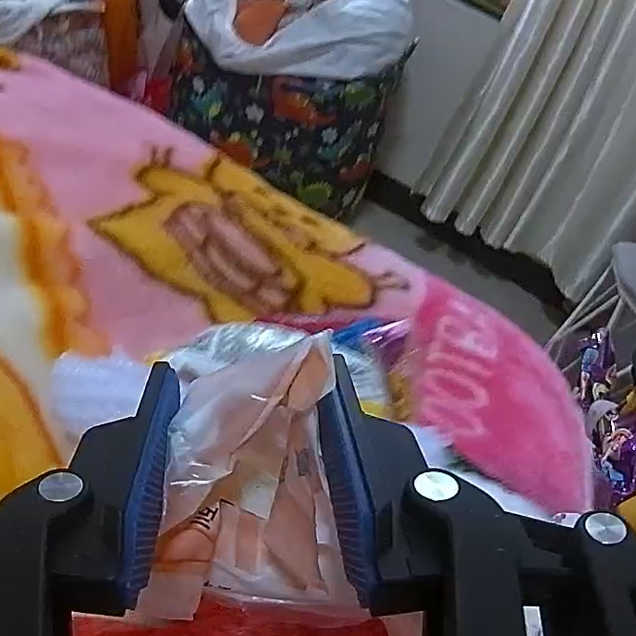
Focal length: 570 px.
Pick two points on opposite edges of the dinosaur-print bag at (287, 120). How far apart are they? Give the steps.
Real span ≈ 49.3 cm
Endpoints: (168, 107), (381, 131)
Apparent span = √((381 − 168)² + (131 − 107)²) = 214 px
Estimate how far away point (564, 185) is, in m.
1.276
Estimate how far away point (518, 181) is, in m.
1.280
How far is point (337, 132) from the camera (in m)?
1.159
